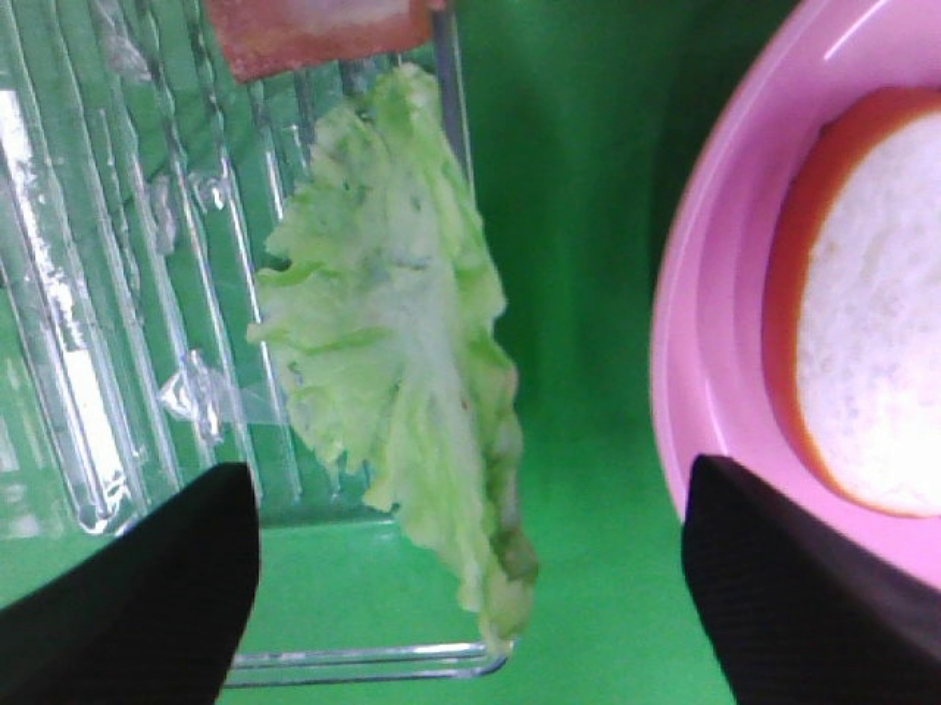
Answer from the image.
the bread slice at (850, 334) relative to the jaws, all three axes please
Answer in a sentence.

Relative to the gripper's fingertips, the bread slice at (850, 334) is positioned 8.0 cm right, 1.6 cm up and 3.9 cm forward.

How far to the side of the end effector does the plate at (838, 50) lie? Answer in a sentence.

Taken left-right from the claw, the plate at (838, 50) is located 7.3 cm right.

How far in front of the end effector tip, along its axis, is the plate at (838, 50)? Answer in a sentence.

For the fingertips to be even with the plate at (838, 50), the arm must advance 5.0 cm.

